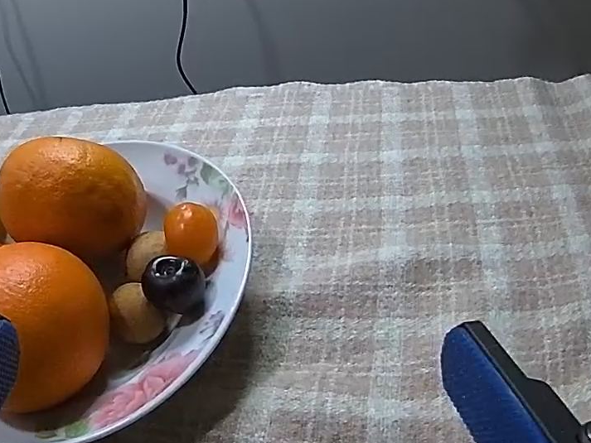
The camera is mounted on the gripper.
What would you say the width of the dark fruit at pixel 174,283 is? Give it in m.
0.025 m, roughly.
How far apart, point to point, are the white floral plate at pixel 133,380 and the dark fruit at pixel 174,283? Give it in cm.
The distance is about 4.1 cm.
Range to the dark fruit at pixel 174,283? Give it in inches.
7.4 in from the camera.
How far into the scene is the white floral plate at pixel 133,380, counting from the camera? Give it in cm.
18.1 cm from the camera.
